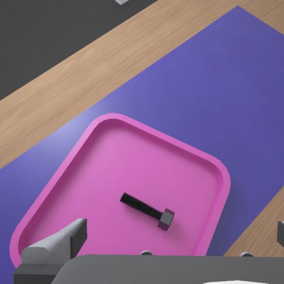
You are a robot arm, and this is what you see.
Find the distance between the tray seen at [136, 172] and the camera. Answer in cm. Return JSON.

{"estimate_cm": 29.3}

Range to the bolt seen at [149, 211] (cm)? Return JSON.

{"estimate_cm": 26.0}

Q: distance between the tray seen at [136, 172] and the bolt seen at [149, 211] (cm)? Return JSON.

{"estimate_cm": 5.1}

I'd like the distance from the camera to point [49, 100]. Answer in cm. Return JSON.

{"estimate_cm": 34.2}

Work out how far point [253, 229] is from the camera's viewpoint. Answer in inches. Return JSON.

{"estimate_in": 10.5}

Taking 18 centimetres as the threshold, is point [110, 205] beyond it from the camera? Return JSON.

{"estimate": true}

